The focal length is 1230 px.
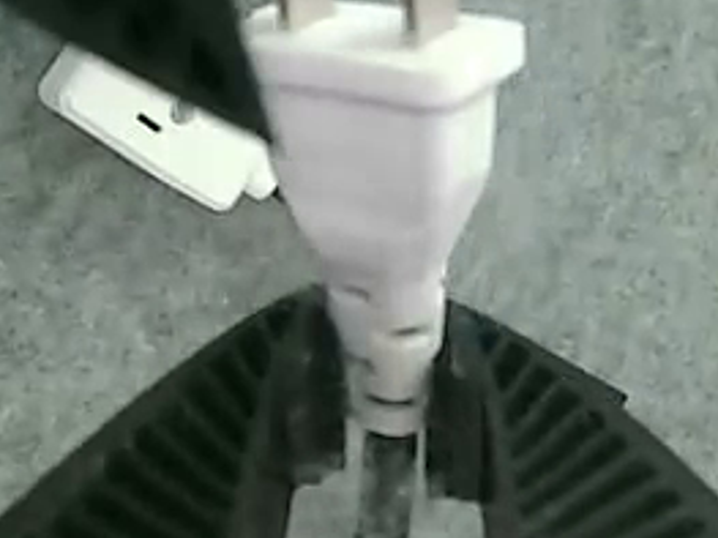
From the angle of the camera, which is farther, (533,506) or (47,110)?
(47,110)

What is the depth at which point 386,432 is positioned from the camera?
0.416ft

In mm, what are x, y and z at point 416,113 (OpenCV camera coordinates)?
(5, -12, 98)

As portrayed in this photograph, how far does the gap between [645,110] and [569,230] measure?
0.138 ft

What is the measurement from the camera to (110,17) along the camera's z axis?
2.90 inches

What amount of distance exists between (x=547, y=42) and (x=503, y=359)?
0.226m

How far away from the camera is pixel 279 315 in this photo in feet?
0.423

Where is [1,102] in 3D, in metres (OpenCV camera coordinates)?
(-0.079, -0.038, 0.283)

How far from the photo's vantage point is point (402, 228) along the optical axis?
0.107 metres

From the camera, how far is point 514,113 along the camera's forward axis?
334 millimetres

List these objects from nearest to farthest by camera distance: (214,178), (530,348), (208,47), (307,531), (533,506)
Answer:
(208,47) → (533,506) → (530,348) → (214,178) → (307,531)

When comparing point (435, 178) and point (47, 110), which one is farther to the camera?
point (47, 110)

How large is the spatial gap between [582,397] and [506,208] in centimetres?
22.9

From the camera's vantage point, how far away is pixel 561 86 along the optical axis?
33.8 centimetres

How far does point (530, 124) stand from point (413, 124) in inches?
9.61

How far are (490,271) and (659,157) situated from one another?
0.210 ft

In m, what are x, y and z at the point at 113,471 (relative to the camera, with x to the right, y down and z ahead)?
(-0.020, 0.016, 0.105)

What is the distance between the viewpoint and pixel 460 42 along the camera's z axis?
3.87 inches

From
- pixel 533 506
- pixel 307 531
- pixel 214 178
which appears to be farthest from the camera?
pixel 307 531

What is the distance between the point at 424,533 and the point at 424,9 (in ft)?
0.910

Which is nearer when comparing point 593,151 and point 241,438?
point 241,438

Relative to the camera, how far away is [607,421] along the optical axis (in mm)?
110

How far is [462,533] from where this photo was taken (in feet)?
1.190
